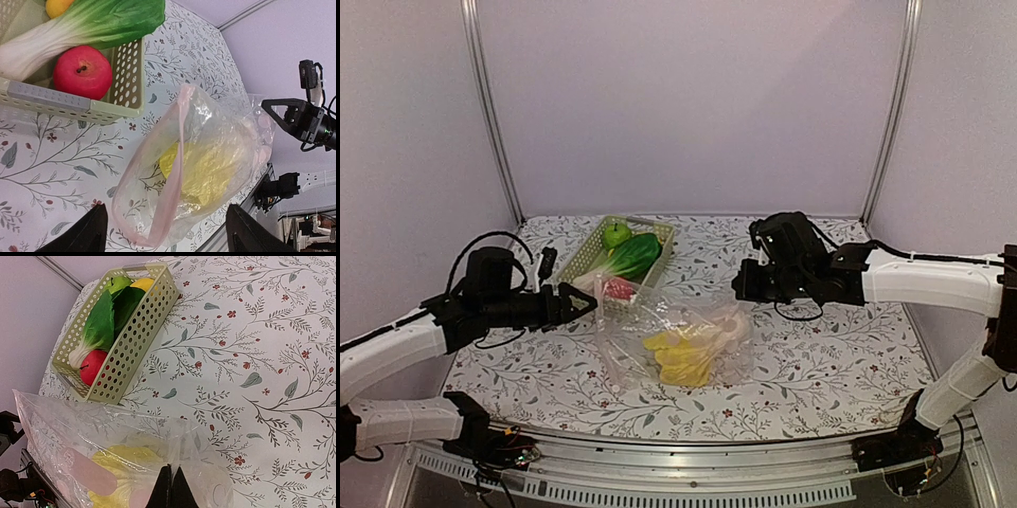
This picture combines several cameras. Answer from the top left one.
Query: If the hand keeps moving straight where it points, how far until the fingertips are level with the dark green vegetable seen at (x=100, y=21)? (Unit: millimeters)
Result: Around 148 mm forward.
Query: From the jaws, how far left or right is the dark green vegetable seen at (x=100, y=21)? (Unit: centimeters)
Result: For the dark green vegetable seen at (x=100, y=21): 7.8 cm to the left.
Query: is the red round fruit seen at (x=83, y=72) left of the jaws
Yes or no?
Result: yes
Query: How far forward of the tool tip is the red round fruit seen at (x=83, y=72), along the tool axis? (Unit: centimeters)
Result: About 12.3 cm.
